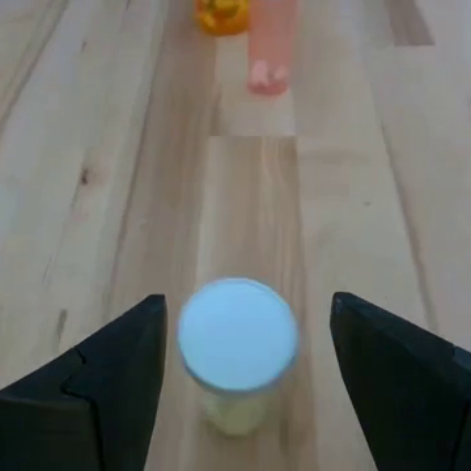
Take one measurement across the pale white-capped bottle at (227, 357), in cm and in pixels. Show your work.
Real span ≈ 2.6 cm
Endpoints: (189, 374), (297, 329)
Apparent span = √((297 - 189)² + (374 - 329)²) = 117 px
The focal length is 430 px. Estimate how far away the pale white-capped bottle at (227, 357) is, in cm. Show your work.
Depth = focal length × real span / apparent span = 430 × 2.6 / 117 = 9.6 cm
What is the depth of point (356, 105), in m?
0.23
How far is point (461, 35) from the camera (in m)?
0.26
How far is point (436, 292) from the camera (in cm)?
16.2
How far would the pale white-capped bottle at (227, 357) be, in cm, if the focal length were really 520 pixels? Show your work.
Depth = focal length × real span / apparent span = 520 × 2.6 / 117 = 11.6 cm
